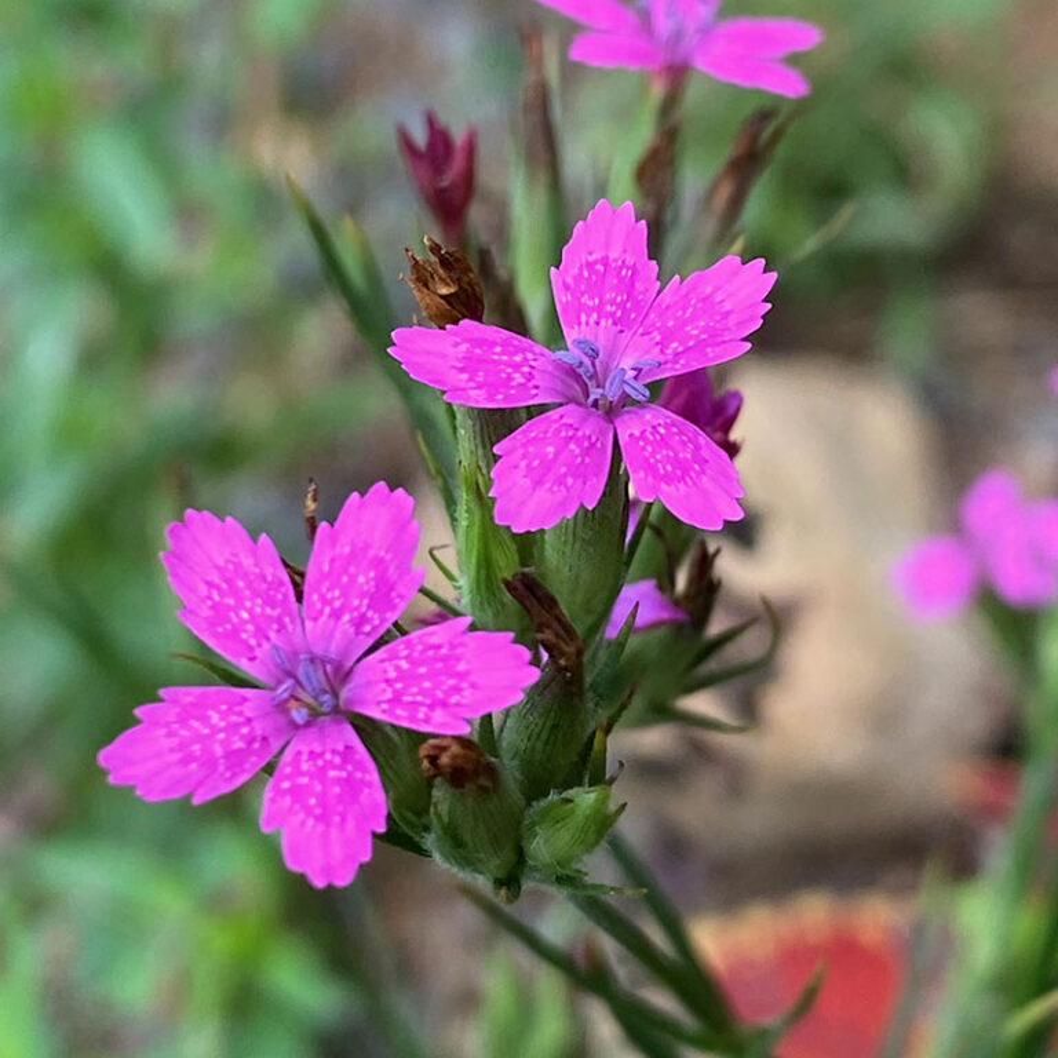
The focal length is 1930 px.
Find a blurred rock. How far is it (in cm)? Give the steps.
Position in the image: (831, 657)
Opposite edges: (781, 889), (868, 368)
Span in the image = sqrt((868 - 781)^2 + (889 - 368)^2) = 528 px
Real span: about 5.7 cm
Distance = focal length * real span / span in the image = 1930 * 5.7 / 528 = 20.8 cm
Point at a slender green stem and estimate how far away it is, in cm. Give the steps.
Position in the image: (605, 988)
Opposite edges: (459, 889), (737, 1051)
Span in the image = sqrt((737 - 459)^2 + (1051 - 889)^2) = 322 px
Real span: about 1.6 cm
Distance = focal length * real span / span in the image = 1930 * 1.6 / 322 = 9.6 cm
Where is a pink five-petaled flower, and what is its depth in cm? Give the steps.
Position in the image: (310, 677)
Opposite edges: (141, 796), (422, 573)
Span in the image = sqrt((422 - 141)^2 + (796 - 573)^2) = 359 px
Real span: about 1.5 cm
Distance = focal length * real span / span in the image = 1930 * 1.5 / 359 = 8.1 cm
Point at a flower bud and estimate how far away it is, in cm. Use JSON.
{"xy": [547, 701], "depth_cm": 8.5}
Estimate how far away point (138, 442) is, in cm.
18.6
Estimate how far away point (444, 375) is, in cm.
8.1
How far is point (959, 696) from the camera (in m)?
0.211
